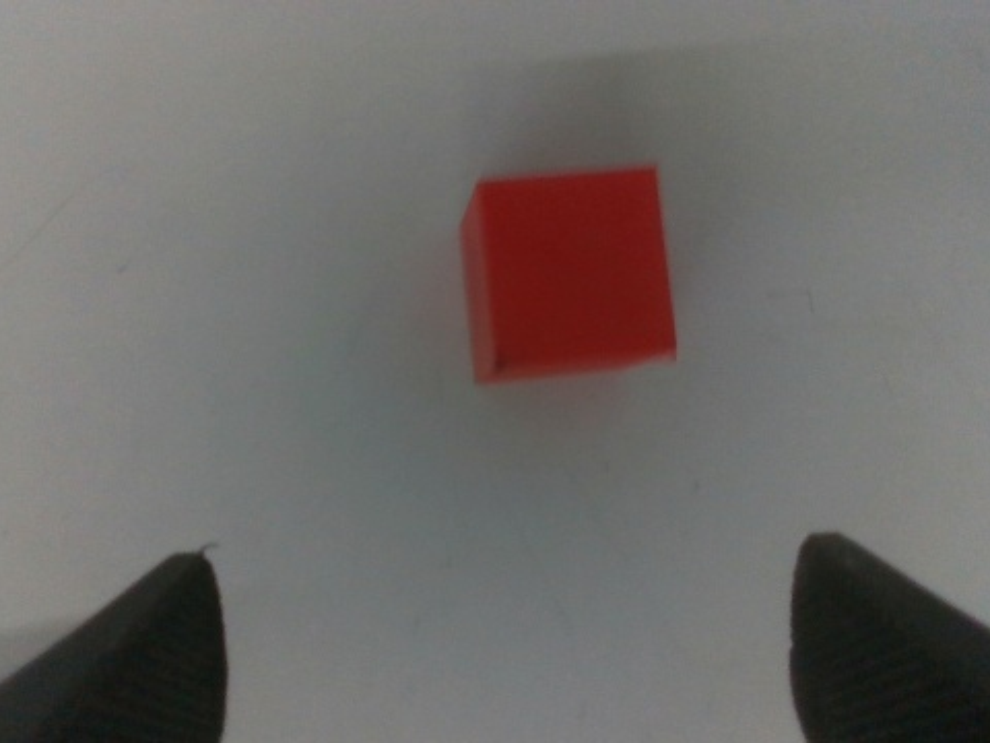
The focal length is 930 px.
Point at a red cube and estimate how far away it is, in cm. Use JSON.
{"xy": [568, 287], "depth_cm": 24.6}
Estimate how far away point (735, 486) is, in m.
0.30
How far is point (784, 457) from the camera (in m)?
0.31
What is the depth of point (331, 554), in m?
0.28
